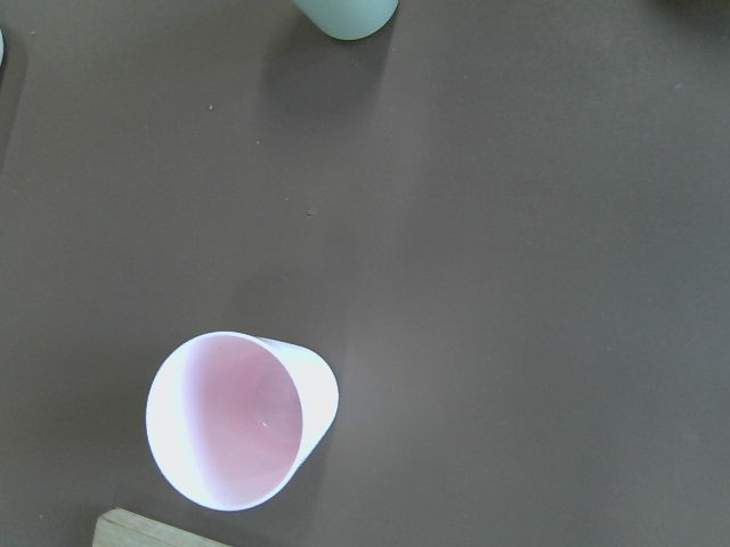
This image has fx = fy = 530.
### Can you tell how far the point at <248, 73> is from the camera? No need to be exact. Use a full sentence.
Looking through the camera, the point at <248, 73> is about 13 inches away.

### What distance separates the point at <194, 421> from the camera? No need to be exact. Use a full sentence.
In camera coordinates, the point at <194, 421> has a depth of 11 inches.

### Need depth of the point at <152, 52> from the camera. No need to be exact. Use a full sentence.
The point at <152, 52> has a depth from the camera of 14 inches.

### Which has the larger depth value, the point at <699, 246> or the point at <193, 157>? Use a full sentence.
Given the point at <699, 246> and the point at <193, 157>, the farther one from the lens is the point at <193, 157>.

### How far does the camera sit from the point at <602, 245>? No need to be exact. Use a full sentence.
Relative to the camera, the point at <602, 245> sits at a depth of 11 inches.

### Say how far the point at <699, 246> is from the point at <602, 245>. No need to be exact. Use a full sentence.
The distance from the point at <699, 246> to the point at <602, 245> is 2 inches.

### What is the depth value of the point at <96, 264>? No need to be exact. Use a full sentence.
Relative to the camera, the point at <96, 264> sits at a depth of 14 inches.

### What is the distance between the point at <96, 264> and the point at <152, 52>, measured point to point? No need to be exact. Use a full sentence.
The point at <96, 264> and the point at <152, 52> sit about 6 inches from each other.

